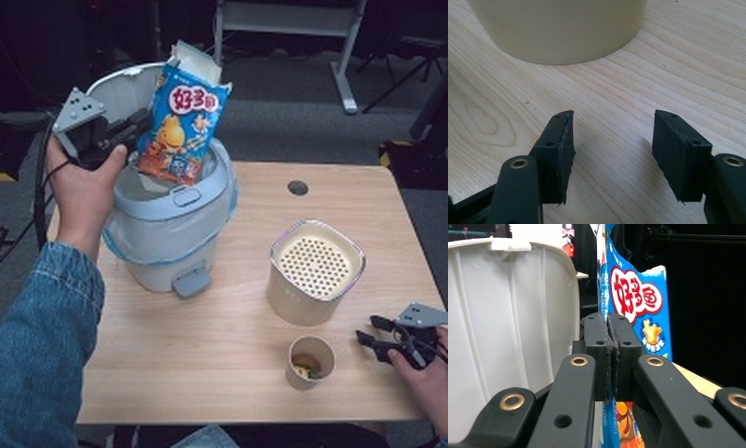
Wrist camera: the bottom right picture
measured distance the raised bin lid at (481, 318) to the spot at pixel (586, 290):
239 centimeters
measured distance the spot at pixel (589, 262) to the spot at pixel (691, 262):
137 centimeters
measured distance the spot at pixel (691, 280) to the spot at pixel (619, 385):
130 centimeters
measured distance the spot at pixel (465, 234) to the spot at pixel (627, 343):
169 centimeters
